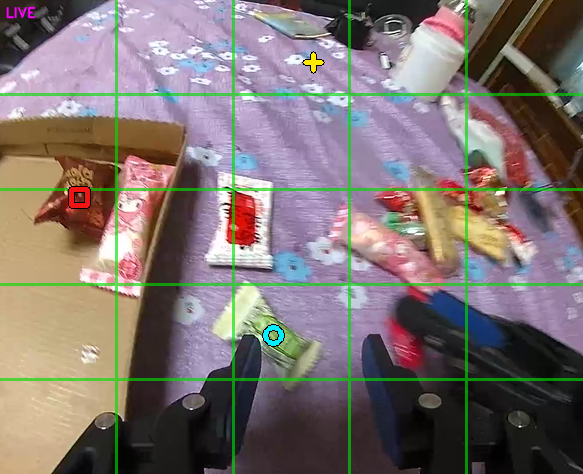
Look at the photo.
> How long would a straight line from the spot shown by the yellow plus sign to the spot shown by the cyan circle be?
approx. 0.359 meters
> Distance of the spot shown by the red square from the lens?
approx. 0.150 meters
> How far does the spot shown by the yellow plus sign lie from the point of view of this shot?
approx. 0.364 meters
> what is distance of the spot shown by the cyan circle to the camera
approx. 0.149 meters
